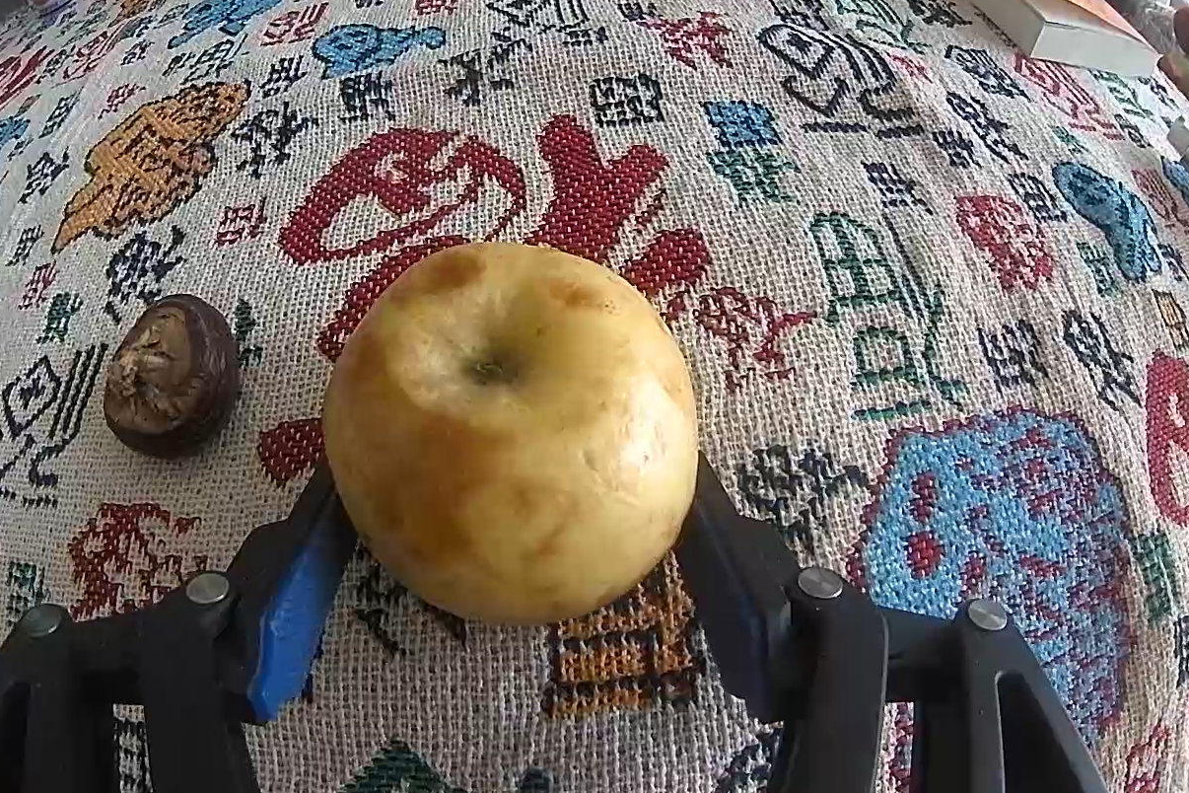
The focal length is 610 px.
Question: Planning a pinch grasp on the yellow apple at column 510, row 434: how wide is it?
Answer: 5.8 centimeters.

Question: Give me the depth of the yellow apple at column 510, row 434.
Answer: 8.0 centimeters.

